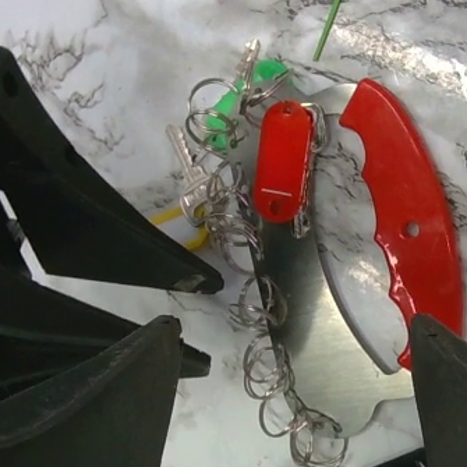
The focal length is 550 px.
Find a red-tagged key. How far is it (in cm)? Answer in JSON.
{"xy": [287, 126], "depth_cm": 21.8}
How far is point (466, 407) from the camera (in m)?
0.093
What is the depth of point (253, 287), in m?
0.247
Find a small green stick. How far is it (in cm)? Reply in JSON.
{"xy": [336, 0], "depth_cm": 21.5}
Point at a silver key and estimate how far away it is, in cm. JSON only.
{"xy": [194, 195], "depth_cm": 26.0}
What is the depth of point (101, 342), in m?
0.180
